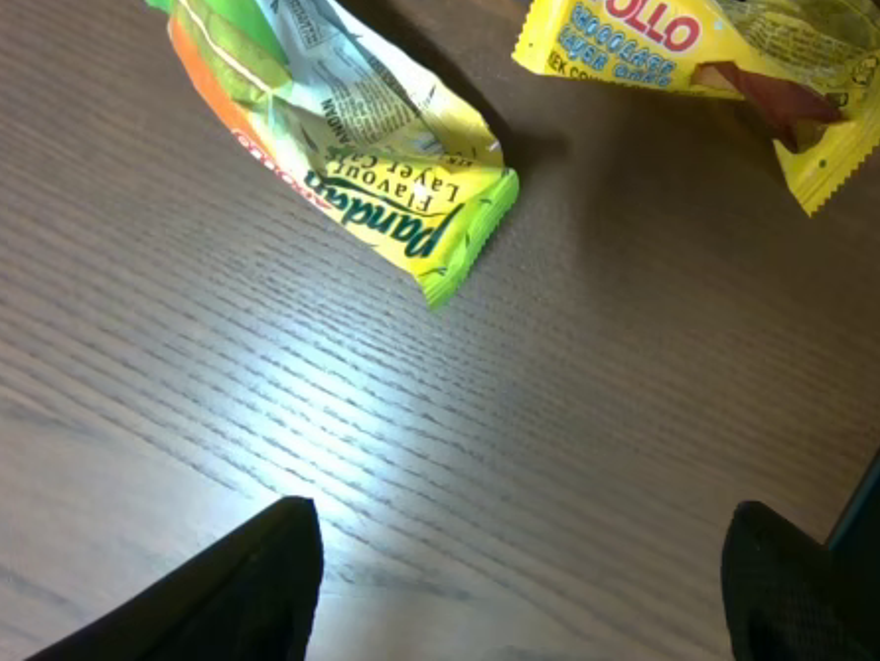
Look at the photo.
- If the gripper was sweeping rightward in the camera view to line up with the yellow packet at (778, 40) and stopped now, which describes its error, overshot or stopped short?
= stopped short
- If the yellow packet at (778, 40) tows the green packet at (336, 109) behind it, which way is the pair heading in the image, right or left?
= right
